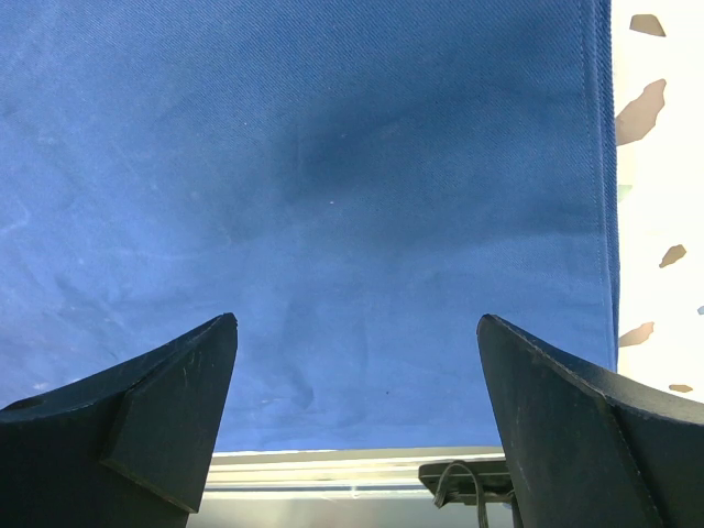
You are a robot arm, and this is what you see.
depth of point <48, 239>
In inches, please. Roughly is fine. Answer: 7 inches.
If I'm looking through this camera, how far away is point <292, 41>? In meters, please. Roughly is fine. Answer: 0.12 meters.
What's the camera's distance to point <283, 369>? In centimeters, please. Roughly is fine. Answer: 26 centimeters.
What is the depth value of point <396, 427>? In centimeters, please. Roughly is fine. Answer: 30 centimeters.
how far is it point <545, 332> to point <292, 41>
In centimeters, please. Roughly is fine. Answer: 16 centimeters.
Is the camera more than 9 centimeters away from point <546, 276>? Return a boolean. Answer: True
